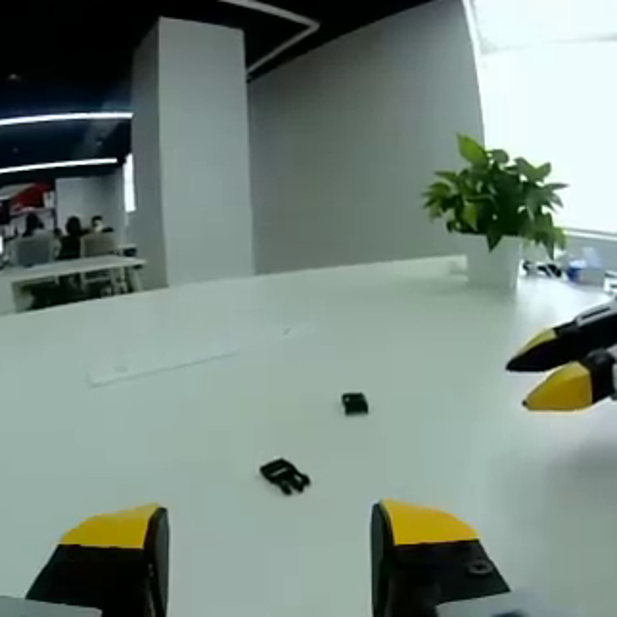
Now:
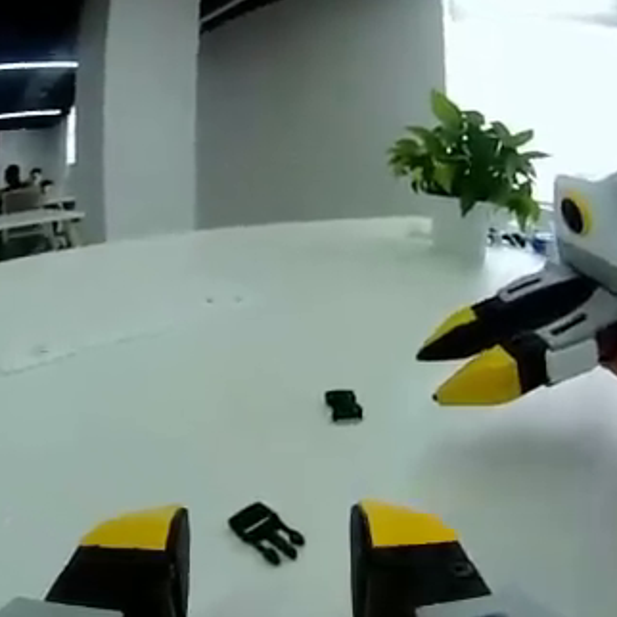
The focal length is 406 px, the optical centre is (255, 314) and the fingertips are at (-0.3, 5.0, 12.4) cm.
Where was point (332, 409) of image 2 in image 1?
[345, 407]
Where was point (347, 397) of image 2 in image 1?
[358, 398]
